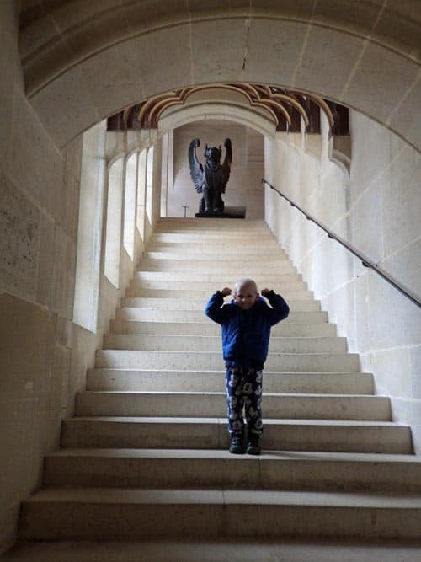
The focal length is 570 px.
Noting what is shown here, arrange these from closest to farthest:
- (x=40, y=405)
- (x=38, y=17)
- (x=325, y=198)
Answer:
(x=38, y=17), (x=40, y=405), (x=325, y=198)

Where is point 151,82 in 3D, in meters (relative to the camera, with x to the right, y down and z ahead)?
(-0.26, -0.89, 2.55)

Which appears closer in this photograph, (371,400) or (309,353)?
(371,400)

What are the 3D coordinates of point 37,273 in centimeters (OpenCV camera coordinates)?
(-71, -3, 233)

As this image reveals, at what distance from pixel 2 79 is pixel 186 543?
72.1 inches

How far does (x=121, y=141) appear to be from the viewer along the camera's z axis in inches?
172

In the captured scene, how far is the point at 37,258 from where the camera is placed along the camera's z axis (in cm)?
233

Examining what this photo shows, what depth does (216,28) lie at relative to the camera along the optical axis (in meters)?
2.29

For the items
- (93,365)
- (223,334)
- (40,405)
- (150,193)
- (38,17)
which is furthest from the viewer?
(150,193)

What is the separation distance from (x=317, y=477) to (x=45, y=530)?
122cm

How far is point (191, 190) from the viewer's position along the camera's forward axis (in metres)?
13.6

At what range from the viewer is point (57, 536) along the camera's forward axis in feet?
7.47

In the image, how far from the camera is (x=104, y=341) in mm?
4125

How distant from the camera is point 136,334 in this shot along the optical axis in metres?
4.33

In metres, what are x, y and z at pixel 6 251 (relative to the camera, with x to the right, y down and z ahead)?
(-0.71, -0.10, 1.98)

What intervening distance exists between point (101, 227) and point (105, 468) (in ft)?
6.06

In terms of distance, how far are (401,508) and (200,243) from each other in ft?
15.2

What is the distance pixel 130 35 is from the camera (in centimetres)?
222

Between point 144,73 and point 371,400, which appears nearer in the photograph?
point 144,73

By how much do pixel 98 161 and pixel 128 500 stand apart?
2631mm

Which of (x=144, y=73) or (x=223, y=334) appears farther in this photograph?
(x=223, y=334)

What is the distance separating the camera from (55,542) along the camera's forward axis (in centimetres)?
223

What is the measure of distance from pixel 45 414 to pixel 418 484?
69.5 inches
